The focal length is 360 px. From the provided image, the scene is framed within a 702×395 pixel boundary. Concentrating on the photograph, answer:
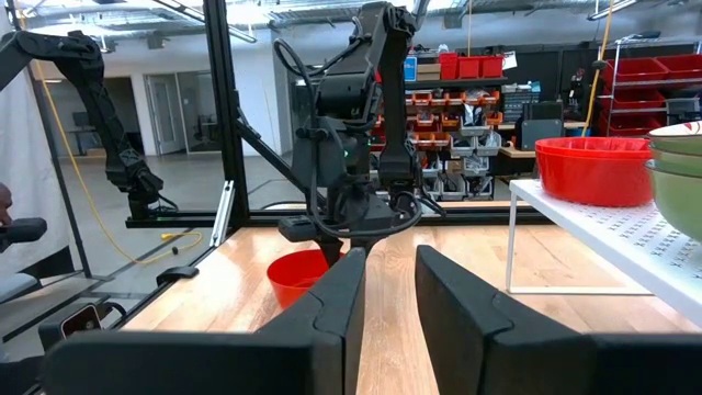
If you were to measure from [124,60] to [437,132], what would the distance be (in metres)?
4.278

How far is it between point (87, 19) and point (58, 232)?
3583mm

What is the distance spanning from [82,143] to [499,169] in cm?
445.5

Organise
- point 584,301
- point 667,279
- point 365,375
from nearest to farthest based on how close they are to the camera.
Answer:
point 667,279 < point 365,375 < point 584,301

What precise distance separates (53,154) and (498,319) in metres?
2.664

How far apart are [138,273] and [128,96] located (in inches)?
127.69

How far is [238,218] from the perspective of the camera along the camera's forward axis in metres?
0.790

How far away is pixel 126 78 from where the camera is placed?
4.435 meters

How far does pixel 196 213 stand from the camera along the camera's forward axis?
0.819 metres

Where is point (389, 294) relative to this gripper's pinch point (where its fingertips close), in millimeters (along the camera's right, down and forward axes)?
(42, 114, 384)

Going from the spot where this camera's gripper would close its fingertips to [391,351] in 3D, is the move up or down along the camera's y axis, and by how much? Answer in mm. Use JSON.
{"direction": "down", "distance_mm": 143}

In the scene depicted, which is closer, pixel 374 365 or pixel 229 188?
pixel 374 365

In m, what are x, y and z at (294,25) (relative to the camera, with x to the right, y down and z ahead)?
(-0.733, -2.216, 4.521)

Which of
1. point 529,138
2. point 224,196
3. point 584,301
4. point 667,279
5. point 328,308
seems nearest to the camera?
point 328,308

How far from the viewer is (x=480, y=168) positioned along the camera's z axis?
82.82 inches

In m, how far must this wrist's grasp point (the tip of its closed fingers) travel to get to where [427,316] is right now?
0.023

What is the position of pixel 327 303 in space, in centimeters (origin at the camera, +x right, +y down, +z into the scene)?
(-0.5, 2.0, 6.9)

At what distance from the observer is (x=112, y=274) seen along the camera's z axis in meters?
2.142

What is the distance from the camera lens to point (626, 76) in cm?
269.6

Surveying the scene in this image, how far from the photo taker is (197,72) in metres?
4.520

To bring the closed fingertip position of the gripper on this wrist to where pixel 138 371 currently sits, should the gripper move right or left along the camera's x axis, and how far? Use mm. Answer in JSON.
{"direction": "left", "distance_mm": 32}

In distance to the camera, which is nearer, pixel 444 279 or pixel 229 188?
pixel 444 279

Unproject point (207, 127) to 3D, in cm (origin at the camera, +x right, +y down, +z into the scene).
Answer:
(-187.6, -92.6, 460.9)

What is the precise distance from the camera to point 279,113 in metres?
4.618

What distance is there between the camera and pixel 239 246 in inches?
27.11

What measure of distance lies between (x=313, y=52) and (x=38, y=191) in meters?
3.404

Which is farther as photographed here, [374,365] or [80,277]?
[80,277]
